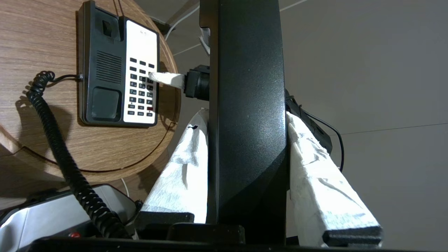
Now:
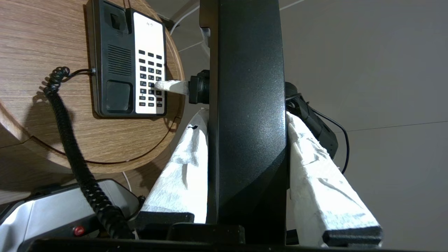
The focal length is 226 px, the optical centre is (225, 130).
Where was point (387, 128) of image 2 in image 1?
[383, 130]
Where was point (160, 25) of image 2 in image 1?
[154, 34]
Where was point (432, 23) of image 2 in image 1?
[425, 26]
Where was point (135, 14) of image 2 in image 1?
[128, 22]
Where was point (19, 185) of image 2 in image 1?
[15, 191]
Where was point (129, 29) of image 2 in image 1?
[121, 36]
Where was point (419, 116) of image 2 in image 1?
[414, 118]
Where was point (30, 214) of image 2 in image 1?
[25, 222]
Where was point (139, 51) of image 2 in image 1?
[130, 59]
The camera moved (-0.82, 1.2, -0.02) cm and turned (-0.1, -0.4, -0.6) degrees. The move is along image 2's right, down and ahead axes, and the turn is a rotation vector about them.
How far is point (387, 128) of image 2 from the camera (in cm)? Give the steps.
In image 1: (383, 130)
Lens distortion: small
Without the rotation = (383, 130) rotated by (0.1, 0.4, 0.6) degrees = (385, 131)
Parallax in y = 131 − 128 = 3 px, too small to triangulate
Depth ≈ 71.6 cm
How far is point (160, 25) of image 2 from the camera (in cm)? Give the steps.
In image 1: (154, 34)
Lens distortion: small
Without the rotation = (154, 34) rotated by (0.1, 0.4, 0.6) degrees = (157, 33)
Parallax in y = 33 − 25 = 8 px, too small to triangulate
Depth ≈ 50.5 cm
